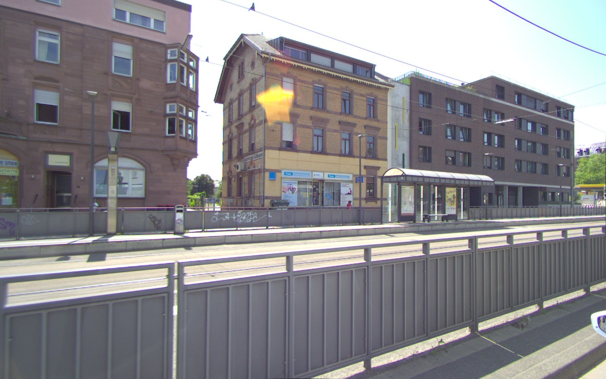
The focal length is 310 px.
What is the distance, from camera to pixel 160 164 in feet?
68.0

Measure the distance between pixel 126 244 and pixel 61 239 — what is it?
1600 mm

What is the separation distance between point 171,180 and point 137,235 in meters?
12.3

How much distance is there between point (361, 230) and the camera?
554 inches

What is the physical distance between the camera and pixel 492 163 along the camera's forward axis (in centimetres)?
4132

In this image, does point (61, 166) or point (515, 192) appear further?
point (515, 192)

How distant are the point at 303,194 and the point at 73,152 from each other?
16344 millimetres

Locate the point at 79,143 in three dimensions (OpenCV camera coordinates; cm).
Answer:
(-1342, -273, 1847)

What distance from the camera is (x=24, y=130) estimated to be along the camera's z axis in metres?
17.2

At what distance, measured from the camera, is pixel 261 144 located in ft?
80.9

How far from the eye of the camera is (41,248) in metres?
8.35

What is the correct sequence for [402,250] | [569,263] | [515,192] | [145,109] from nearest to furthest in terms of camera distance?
[569,263], [402,250], [145,109], [515,192]

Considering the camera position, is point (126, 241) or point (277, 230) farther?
point (277, 230)

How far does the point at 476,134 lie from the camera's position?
3921 centimetres

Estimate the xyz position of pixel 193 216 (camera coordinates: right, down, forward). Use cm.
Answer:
(-452, 96, 1260)

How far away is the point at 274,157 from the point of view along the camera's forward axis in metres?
25.1

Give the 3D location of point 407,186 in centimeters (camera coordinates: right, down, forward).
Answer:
(620, -31, 1888)

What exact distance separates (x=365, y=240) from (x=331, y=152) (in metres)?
17.9

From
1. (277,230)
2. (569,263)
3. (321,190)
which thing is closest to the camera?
(569,263)

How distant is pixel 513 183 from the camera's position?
1879 inches

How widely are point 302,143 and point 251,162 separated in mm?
4696

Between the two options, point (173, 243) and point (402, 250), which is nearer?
point (402, 250)

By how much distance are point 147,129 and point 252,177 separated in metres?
8.96
